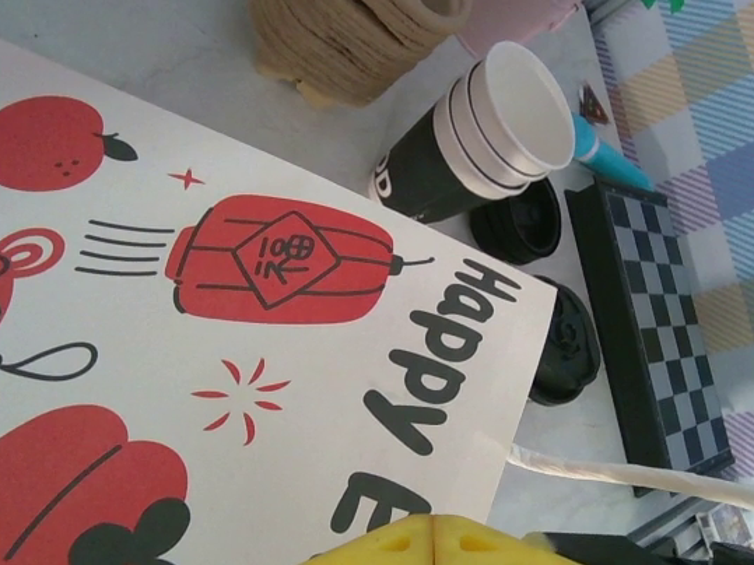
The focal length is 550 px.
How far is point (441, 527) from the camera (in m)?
0.083
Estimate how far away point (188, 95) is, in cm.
35.6
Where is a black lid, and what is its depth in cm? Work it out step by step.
Pixel: (570, 360)
Edges: (562, 403), (570, 291)
Size in pixels = sqrt((570 - 562)**2 + (403 - 291)**2) = 112 px
Actual size ~ 7.7 cm
Distance = focal length * actual size / size in pixels = 550 * 7.7 / 112 = 37.8 cm
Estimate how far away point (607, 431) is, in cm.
58.6
